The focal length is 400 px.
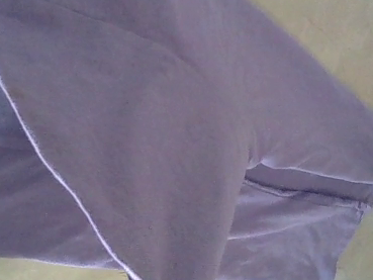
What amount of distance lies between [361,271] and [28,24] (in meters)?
0.685

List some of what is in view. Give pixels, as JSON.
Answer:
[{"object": "cloth", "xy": [149, 124]}]

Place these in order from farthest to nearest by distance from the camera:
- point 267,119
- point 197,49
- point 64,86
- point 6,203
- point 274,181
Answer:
point 274,181
point 267,119
point 197,49
point 6,203
point 64,86

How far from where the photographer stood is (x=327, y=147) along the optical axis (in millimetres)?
431

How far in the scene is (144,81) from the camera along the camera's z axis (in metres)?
0.257

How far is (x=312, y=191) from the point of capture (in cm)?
49.3

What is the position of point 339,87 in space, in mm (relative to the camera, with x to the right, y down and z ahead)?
(162, -55, 435)

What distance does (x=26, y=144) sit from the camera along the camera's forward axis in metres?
0.257

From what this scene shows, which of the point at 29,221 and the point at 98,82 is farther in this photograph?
the point at 29,221

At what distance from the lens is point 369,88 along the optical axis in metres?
0.495

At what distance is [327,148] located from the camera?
16.97 inches

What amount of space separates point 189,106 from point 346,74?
25.6cm

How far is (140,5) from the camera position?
260 mm

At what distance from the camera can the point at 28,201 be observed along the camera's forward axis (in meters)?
0.267

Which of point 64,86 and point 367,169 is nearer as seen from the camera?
point 64,86

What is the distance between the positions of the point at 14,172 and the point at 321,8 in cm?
31.2

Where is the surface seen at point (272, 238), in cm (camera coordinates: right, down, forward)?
(10.4, 12.0, 48.1)

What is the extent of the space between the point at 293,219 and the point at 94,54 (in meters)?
0.345
